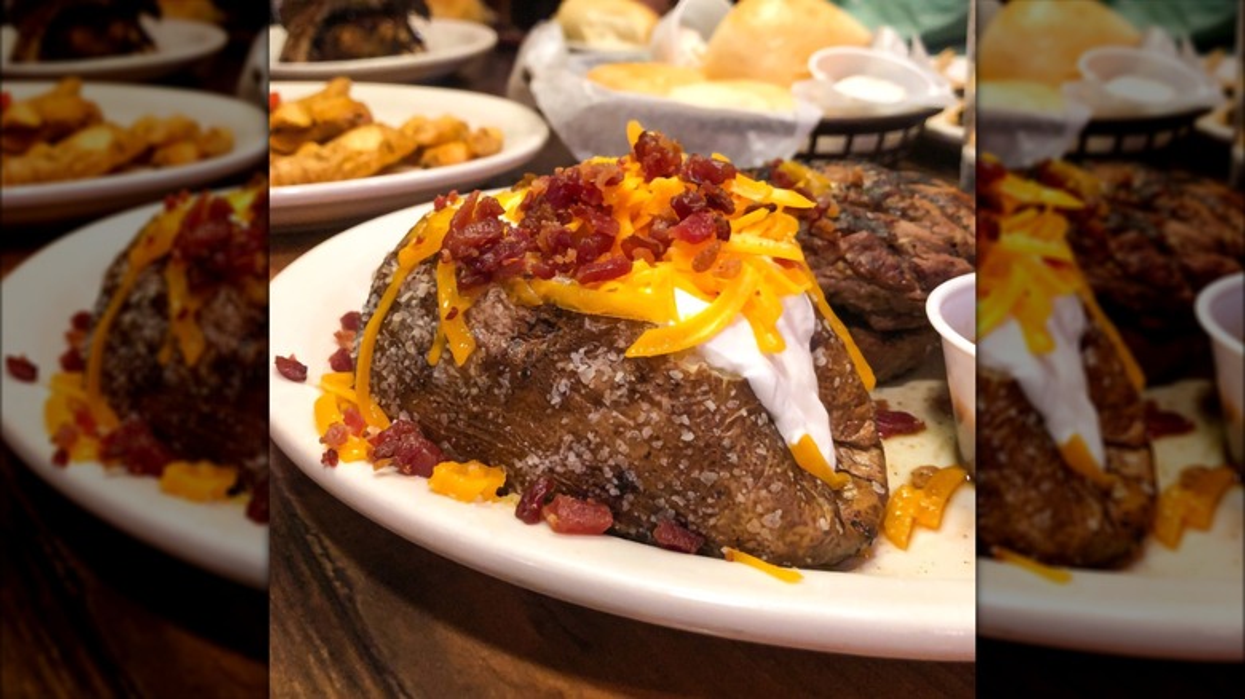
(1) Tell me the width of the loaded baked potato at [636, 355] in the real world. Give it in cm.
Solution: about 9.2 centimeters
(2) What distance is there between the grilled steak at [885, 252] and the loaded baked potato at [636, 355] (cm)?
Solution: about 8.0 centimeters
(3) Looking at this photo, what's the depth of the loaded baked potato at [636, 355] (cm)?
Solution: about 40.6 centimeters
